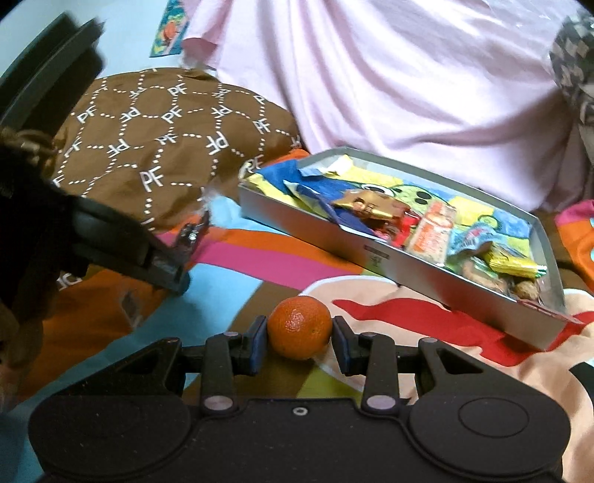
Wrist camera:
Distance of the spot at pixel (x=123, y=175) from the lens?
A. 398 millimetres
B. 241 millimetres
B
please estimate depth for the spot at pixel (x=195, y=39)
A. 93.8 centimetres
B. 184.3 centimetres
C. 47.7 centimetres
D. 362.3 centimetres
C
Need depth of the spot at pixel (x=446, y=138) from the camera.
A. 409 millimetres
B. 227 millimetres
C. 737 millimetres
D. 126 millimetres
A
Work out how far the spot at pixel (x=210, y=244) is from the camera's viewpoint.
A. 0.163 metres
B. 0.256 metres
B
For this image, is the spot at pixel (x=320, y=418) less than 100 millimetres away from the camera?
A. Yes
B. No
A
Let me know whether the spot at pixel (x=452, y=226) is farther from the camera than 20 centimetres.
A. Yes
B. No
A
